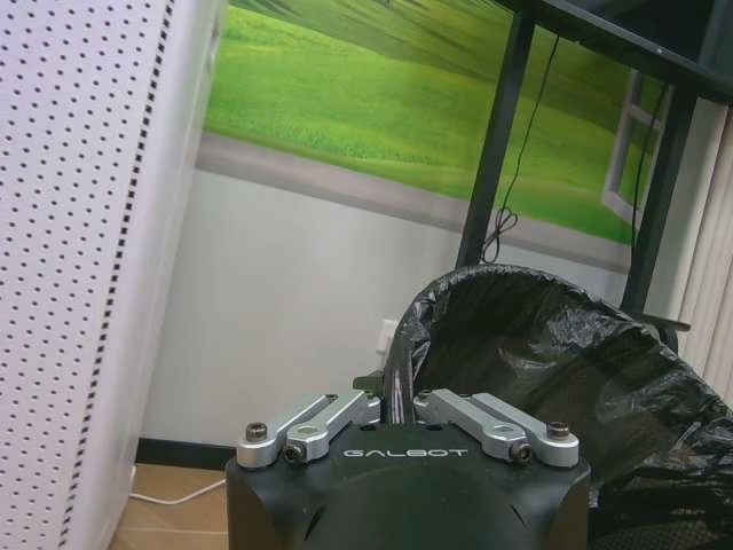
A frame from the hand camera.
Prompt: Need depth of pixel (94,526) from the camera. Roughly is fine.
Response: The camera is 0.56 meters from pixel (94,526).

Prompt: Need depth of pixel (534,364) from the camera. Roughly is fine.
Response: The camera is 0.29 meters from pixel (534,364).

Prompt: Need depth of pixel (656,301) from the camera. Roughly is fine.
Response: The camera is 1.26 meters from pixel (656,301).

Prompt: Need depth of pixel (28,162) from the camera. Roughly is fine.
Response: The camera is 0.48 meters from pixel (28,162).

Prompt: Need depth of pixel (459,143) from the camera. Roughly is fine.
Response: The camera is 1.16 meters from pixel (459,143).

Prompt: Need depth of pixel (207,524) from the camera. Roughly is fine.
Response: The camera is 0.89 meters from pixel (207,524).

